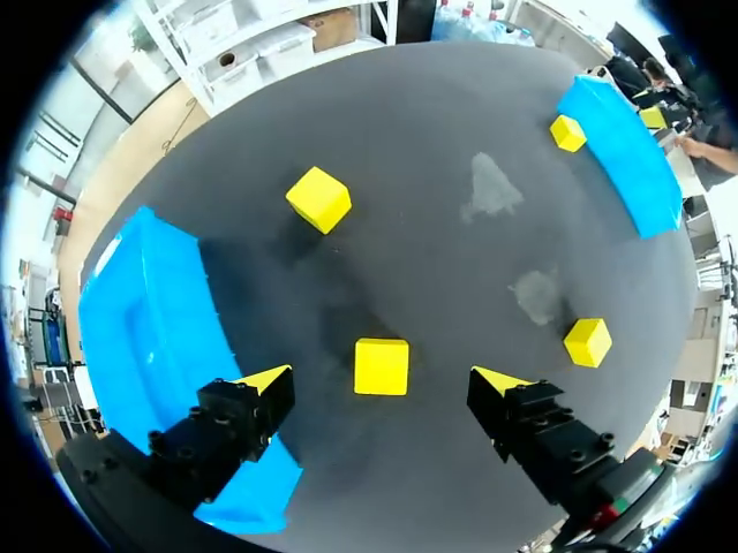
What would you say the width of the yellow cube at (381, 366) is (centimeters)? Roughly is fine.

3 centimeters

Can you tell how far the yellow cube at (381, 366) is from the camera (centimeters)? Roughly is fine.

13 centimeters

